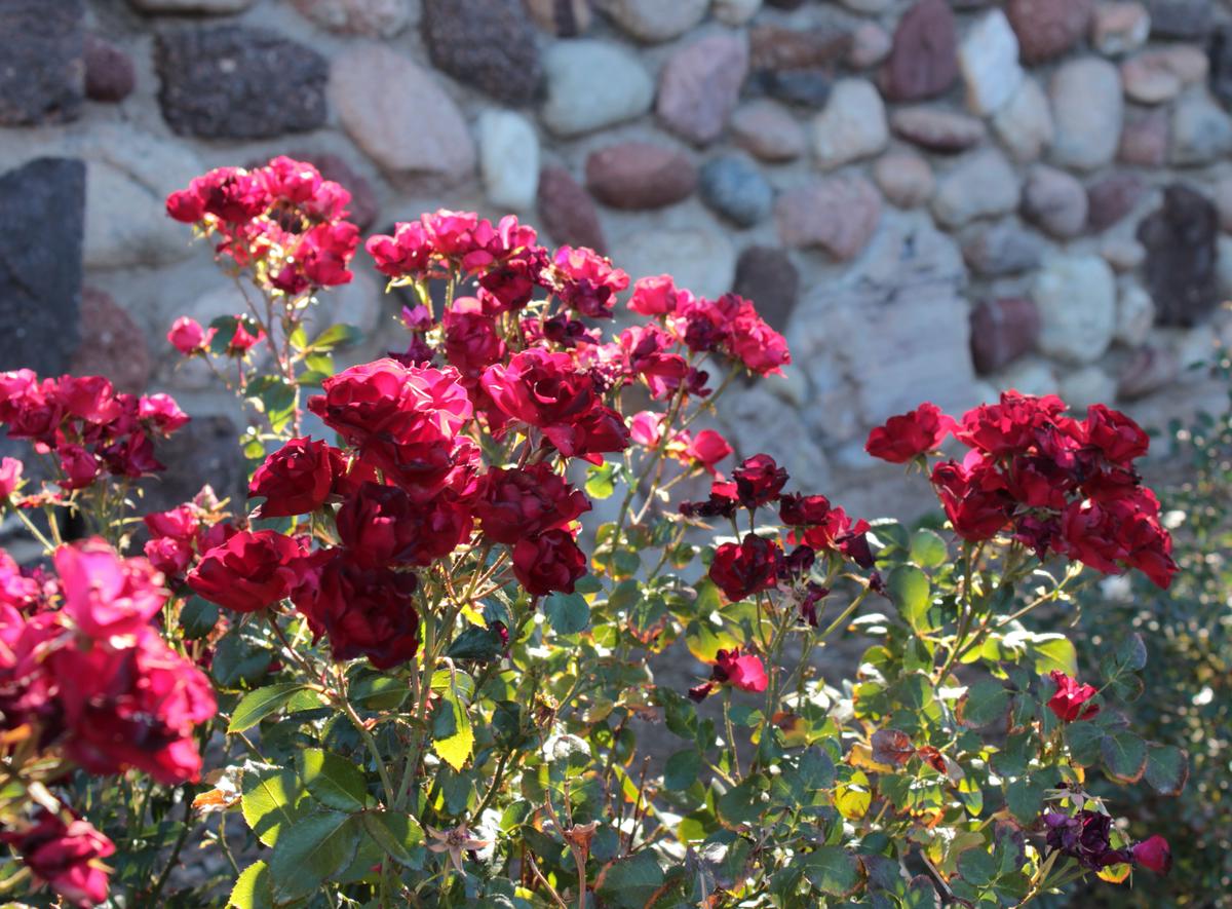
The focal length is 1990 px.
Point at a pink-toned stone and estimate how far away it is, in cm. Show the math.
Pixel: (640, 175)
Edge pixels: (586, 174), (696, 178)
Size in the image = sqrt((696 - 586)**2 + (178 - 174)**2) = 110 px
True size ~ 11.5 cm
Depth = focal length * true size / size in the image = 1990 * 11.5 / 110 = 208.0 cm
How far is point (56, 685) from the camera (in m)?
0.790
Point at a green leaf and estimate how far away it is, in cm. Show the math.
Pixel: (312, 854)
Edge pixels: (273, 889), (351, 817)
Size in the image = sqrt((351 - 273)**2 + (889 - 817)**2) = 106 px
True size ~ 5.3 cm
Depth = focal length * true size / size in the image = 1990 * 5.3 / 106 = 99.5 cm
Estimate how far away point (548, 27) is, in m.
2.003
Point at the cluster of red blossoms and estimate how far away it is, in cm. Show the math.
Pixel: (1041, 481)
Edge pixels: (888, 421), (1169, 537)
Size in the image = sqrt((1169 - 888)**2 + (537 - 421)**2) = 304 px
True size ~ 17.7 cm
Depth = focal length * true size / size in the image = 1990 * 17.7 / 304 = 115.9 cm
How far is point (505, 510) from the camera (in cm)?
94.4
